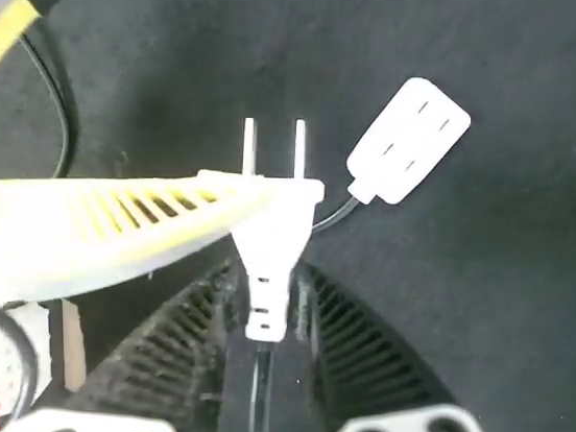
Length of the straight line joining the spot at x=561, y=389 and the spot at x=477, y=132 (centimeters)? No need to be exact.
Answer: 15 cm.
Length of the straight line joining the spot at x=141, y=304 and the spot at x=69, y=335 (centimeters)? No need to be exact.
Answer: 5 cm.
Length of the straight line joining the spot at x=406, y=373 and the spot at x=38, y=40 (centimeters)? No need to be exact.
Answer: 21 cm.
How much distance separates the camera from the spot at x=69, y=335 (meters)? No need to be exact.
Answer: 0.26 m.
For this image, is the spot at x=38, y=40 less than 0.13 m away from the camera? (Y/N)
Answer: N.
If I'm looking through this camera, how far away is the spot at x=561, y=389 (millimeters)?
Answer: 258 mm.
